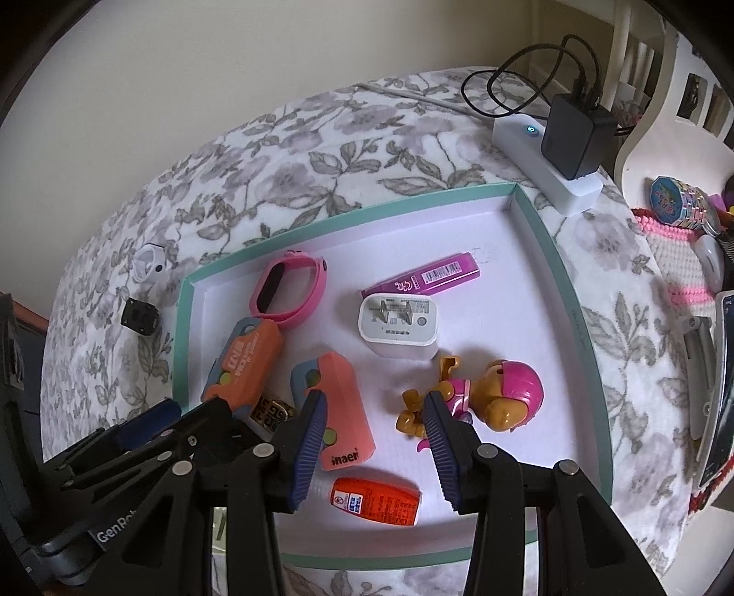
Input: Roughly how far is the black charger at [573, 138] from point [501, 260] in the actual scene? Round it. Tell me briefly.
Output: 12 cm or so.
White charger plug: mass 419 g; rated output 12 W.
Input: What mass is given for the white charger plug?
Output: The white charger plug's mass is given as 419 g.
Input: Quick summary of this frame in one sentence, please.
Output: A black robot gripper reaches over a tray of small items, including a toy figure, a charger plug and a wristband, on a cloth-covered surface.
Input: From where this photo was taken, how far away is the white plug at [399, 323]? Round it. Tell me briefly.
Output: Somewhere near 14 cm.
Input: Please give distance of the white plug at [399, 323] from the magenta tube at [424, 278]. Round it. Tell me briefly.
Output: Roughly 5 cm.
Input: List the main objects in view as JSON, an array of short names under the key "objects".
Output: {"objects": ["teal-rimmed white tray", "pink wristband", "magenta pack with barcode", "white charger plug", "brown and pink toy figure", "two orange and blue blocks", "orange-red labelled item", "small black cube", "white power strip", "black power adapter", "black gripper"]}
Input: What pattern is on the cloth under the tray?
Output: It has a grey floral and leaf print on white.
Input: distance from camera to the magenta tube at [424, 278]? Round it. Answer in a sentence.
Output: That's 18 cm.
